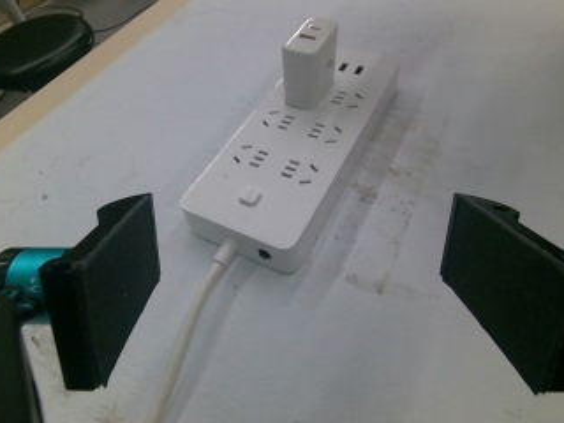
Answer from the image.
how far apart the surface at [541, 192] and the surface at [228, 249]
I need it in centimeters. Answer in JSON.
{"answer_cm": 21.8}
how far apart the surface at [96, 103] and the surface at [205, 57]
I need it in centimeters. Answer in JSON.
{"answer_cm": 12.7}
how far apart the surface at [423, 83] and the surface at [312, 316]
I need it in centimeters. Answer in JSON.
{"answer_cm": 24.6}
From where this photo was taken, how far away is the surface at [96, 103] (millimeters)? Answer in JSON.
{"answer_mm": 386}
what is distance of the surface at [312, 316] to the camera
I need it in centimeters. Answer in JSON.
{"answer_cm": 22.8}
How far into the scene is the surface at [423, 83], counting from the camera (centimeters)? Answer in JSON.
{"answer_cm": 35.5}
